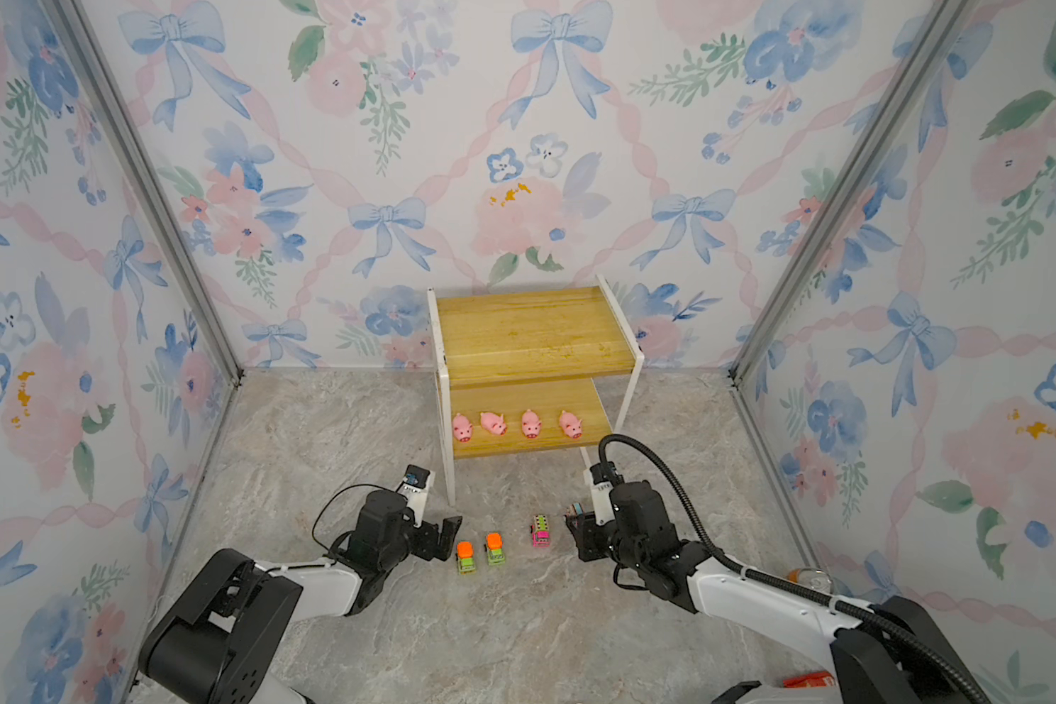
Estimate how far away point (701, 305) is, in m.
1.119
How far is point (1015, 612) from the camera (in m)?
0.634
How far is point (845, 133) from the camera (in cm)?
85.2
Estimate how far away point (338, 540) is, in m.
0.742
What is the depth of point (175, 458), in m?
0.992
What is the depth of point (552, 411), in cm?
92.1
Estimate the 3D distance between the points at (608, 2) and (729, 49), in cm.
19.4
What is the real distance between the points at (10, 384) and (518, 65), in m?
0.807
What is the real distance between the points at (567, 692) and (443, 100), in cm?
93.3
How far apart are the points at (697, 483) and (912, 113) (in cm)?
66.5
